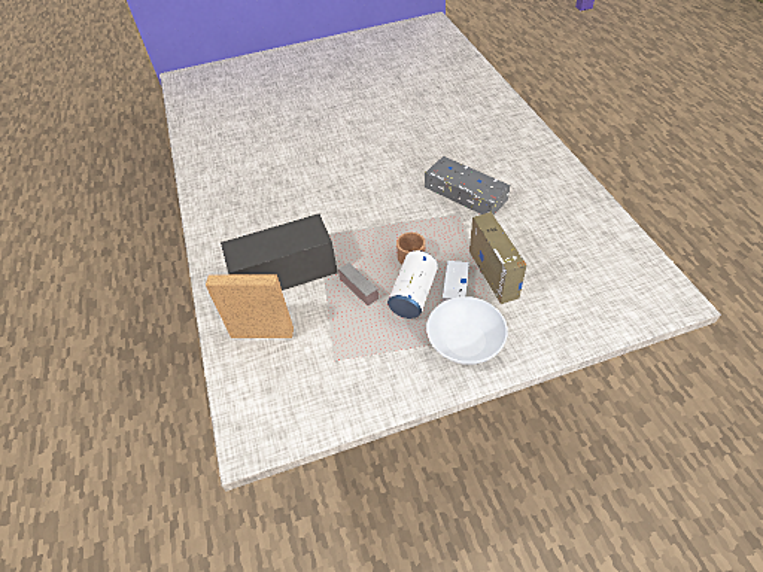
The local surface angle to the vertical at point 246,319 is 0 deg.
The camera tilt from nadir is 39 deg.
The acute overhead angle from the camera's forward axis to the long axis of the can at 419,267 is 23 deg.
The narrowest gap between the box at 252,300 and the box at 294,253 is 5.7 cm.
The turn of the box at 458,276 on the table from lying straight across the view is 80 deg.
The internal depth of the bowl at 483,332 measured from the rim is 3.6 cm.
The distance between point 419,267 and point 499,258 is 14.9 cm.
